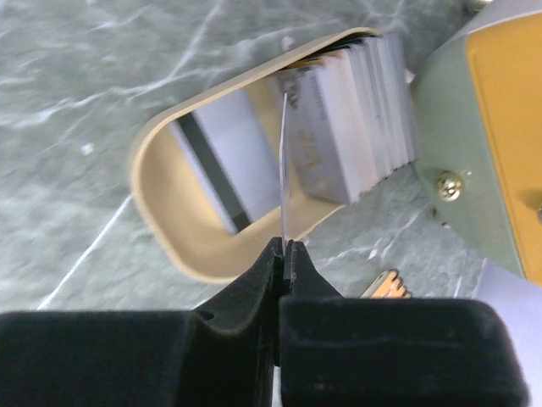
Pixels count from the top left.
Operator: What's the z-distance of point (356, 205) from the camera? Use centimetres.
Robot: ~31 centimetres.
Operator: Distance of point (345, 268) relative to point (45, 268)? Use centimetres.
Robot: ~22 centimetres.
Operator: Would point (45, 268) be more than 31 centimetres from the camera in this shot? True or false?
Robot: False.
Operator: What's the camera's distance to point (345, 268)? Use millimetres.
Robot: ~320 millimetres.
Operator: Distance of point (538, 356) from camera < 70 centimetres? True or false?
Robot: True.
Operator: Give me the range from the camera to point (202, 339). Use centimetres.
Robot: ~4 centimetres.
